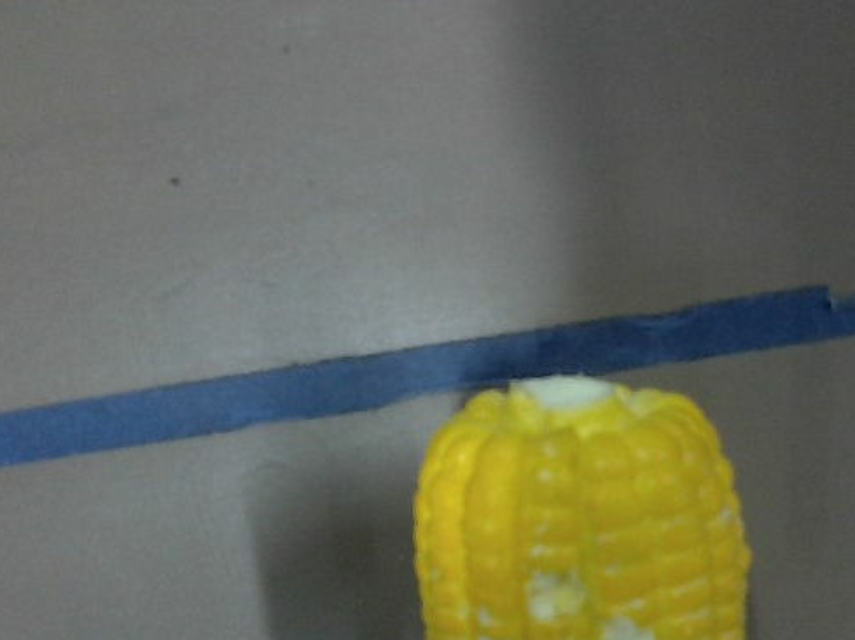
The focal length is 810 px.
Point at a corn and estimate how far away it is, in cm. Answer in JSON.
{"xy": [584, 555], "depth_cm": 10.5}
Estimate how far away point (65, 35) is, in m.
0.134
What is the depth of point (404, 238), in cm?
14.2
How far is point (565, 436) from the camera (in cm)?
11.2
